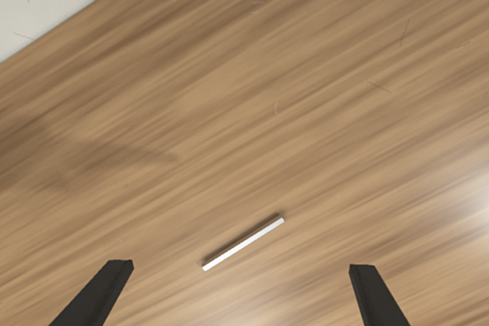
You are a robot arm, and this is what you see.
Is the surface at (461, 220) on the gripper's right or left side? The answer is right.
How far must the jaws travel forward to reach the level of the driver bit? It's 0.07 m.
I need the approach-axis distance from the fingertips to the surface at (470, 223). 0.08 m from the fingertips.
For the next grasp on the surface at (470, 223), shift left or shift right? Right, that's it.
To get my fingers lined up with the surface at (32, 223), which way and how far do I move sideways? Best guess: 0.13 m to the left.
